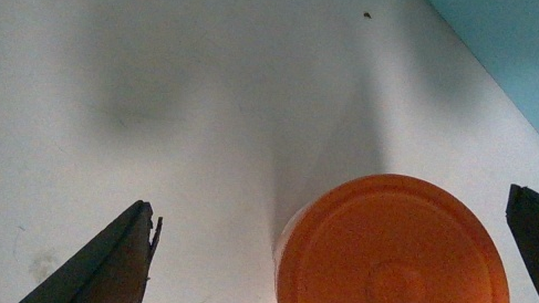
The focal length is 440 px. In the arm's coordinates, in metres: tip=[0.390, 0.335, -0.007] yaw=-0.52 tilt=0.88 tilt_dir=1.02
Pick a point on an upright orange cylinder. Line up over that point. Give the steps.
Upright orange cylinder: at (393, 272)
Spot straight below the gripper: (311, 204)
Gap right in the image ≈ 0.014 m
Gap up in the image ≈ -0.014 m
Image right, in the arm's axes = (cos(yaw), sin(yaw)) = (cos(-0.52), sin(-0.52)) = (0.868, -0.497)
Image up, in the arm's axes = (-sin(yaw), cos(yaw)) = (0.497, 0.868)
Move = gap right × image right + gap up × image up = 0.014 × (0.868, -0.497) + (-0.014) × (0.497, 0.868) = (0.005, -0.019) m
Target = tip + move = (0.390, 0.335) + (0.005, -0.019) = (0.395, 0.316) m
Distance to move = √(0.005² + (-0.019)²) = 0.01965 m
Lined up to begin with (within 0.02 m)? 0.01965 < 0.02, so yes
